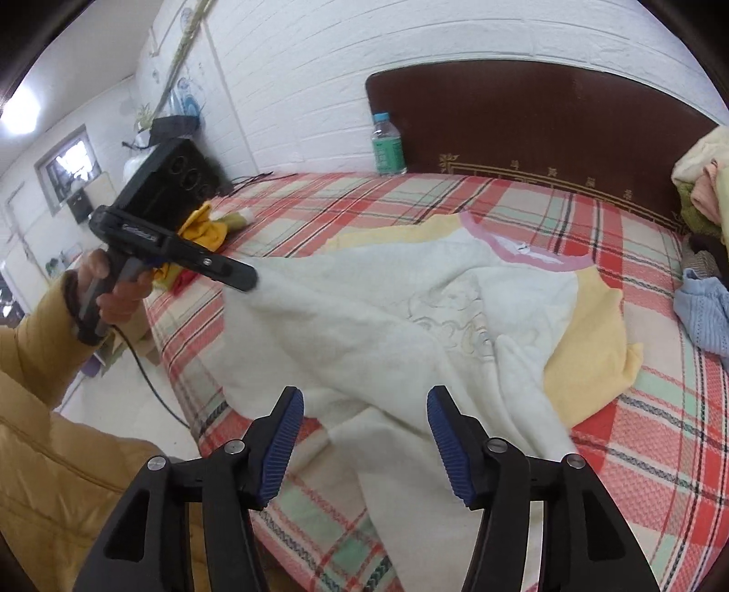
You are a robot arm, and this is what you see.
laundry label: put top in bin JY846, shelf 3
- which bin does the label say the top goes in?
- bin JY846
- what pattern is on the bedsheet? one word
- plaid
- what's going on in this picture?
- a white and yellow top with a pink collar is laid out on a bed while someone holds a black handheld device over it, with black gripper fingers at the bottom of the view.
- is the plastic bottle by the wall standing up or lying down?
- it's standing upright.
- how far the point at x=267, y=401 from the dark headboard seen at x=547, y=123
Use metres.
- around 0.548 metres
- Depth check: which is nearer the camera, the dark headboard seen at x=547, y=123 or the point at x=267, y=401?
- the point at x=267, y=401
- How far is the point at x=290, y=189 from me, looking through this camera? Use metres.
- around 0.674 metres
